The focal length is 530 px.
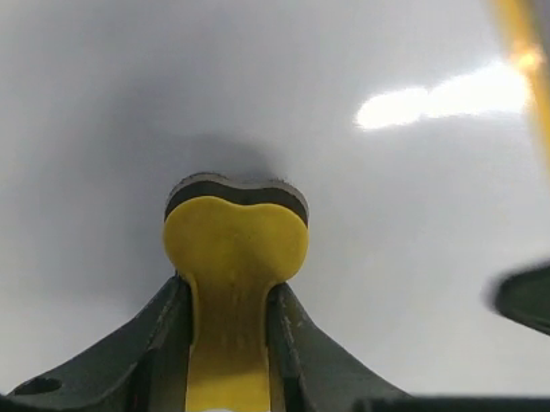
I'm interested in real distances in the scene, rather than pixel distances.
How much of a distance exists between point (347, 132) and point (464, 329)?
3.56 inches

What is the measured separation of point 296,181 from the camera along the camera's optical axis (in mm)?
164

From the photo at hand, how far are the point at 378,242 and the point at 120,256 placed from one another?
8.6 centimetres

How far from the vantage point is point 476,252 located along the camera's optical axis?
17.7 cm

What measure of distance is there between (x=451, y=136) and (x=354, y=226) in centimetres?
4.0

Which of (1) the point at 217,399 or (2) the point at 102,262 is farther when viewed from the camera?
(2) the point at 102,262

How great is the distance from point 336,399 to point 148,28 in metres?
0.112

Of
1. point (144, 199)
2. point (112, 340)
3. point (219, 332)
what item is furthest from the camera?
point (144, 199)

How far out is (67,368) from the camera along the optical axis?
0.083 metres

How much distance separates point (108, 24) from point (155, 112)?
0.086 feet

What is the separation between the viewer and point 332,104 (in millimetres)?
153

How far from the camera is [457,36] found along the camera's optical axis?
0.144m

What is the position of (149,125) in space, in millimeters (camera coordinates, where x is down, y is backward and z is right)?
(-24, -154, -37)

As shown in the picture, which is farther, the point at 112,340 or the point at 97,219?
the point at 97,219

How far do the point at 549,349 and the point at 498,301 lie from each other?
0.140 ft

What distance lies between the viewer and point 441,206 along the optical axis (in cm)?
16.9

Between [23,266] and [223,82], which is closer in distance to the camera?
[223,82]

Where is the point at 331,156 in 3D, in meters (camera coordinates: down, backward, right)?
(-0.015, -0.160, 0.017)

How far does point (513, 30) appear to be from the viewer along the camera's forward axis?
144mm

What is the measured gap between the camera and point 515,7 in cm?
14.2

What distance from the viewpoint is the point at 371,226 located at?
0.564ft

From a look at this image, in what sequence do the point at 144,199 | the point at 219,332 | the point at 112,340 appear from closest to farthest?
1. the point at 112,340
2. the point at 219,332
3. the point at 144,199

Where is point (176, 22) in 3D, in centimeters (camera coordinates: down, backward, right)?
(-4.9, -14.1, -2.6)
